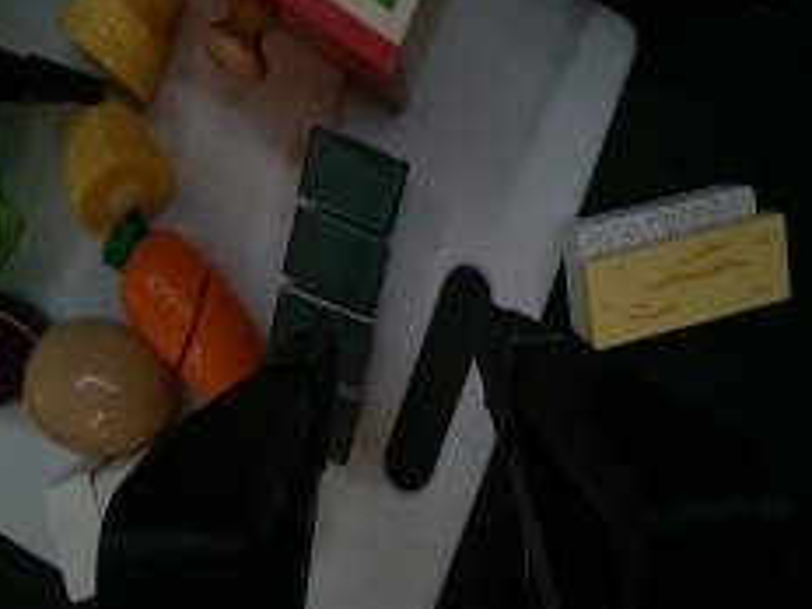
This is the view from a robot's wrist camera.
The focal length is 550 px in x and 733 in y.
Which thirds line would the wooden yellow block seen at column 740, row 264 have to cross the centre of the frame to reach: right or left? Format: JSON
Answer: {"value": "left"}
In a 1x2 grid whose cells are indexed by increasing x, which cell contains the wooden yellow block seen at column 740, row 264, column 1 or column 0? Format: JSON
Answer: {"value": "column 1"}
